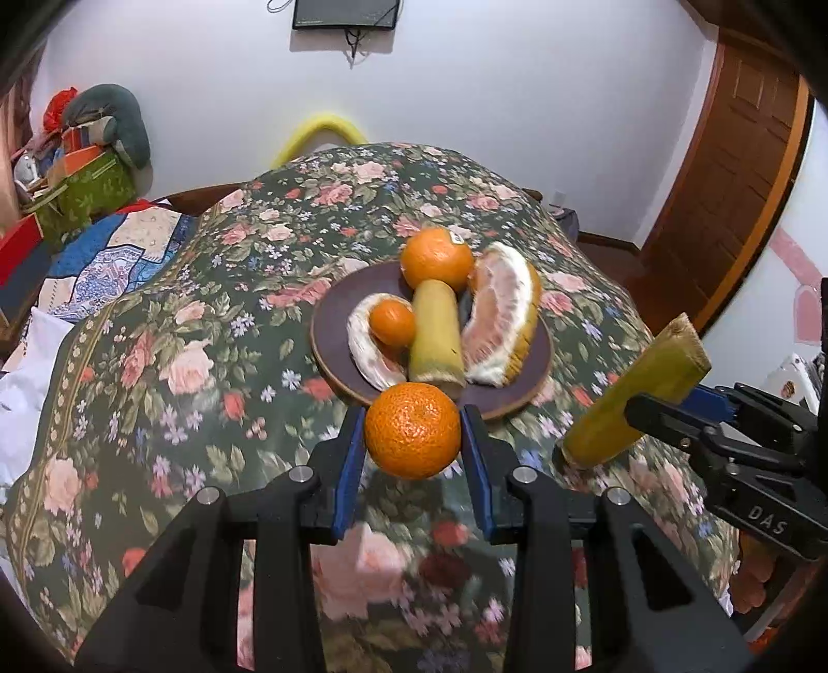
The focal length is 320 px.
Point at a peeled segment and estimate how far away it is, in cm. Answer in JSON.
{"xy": [498, 333], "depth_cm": 21.5}
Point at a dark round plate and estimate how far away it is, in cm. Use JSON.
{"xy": [329, 323], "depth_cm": 24.0}
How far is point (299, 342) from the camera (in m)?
0.228
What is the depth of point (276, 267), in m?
0.346
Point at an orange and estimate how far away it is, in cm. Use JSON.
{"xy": [412, 424], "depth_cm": 10.1}
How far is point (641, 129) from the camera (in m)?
1.227
